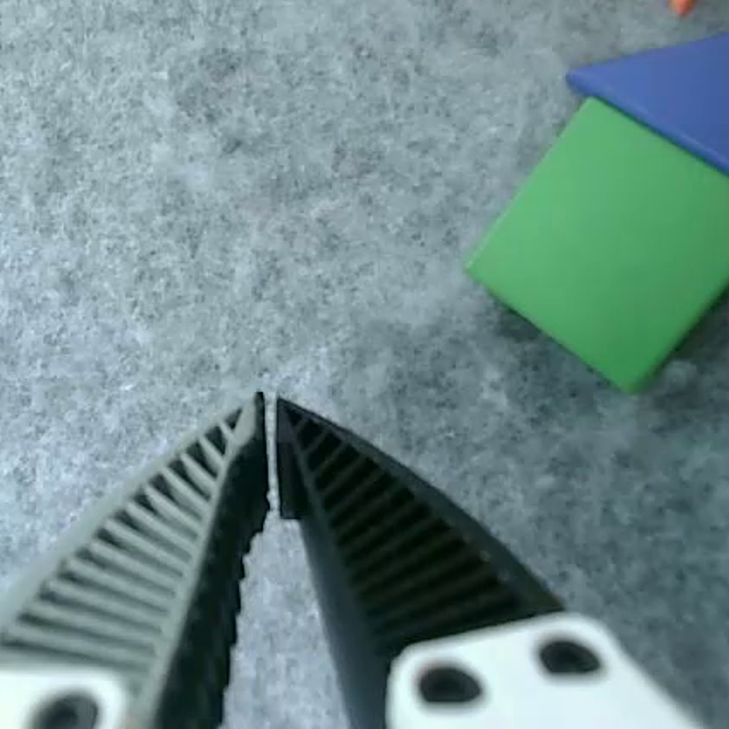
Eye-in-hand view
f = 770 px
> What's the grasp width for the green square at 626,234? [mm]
Roughly 35 mm.
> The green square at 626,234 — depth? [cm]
Roughly 12.5 cm.
